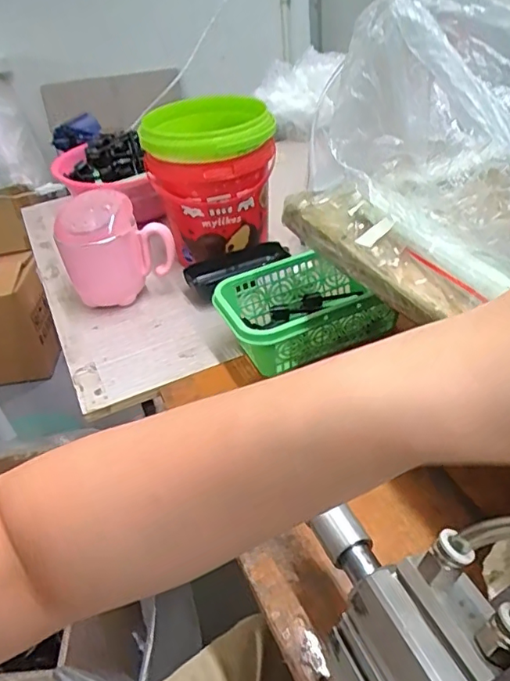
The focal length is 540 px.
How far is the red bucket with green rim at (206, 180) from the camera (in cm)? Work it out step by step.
Endpoints: (202, 96), (202, 261)
True size ≈ 17.8 cm
Size in the image = 261 − 96 = 165 px
Distance = focal length × true size ÷ size in the image = 540 × 17.8 ÷ 165 = 58.3 cm
